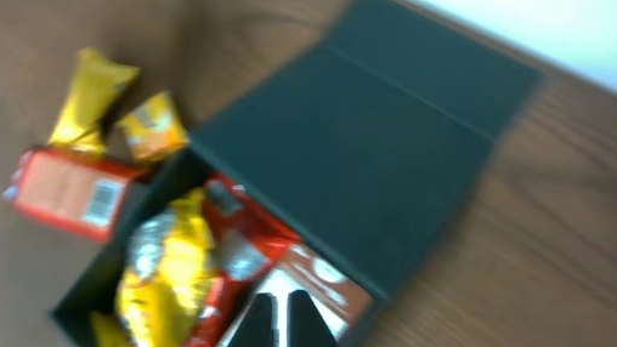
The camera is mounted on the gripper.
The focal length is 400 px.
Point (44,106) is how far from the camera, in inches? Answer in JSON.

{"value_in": 17.9}

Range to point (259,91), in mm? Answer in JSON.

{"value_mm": 362}

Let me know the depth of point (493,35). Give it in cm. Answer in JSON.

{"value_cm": 39.1}

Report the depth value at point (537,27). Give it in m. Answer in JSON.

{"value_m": 0.361}

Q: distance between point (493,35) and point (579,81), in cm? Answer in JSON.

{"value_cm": 8.4}

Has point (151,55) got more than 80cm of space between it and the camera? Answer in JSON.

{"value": false}

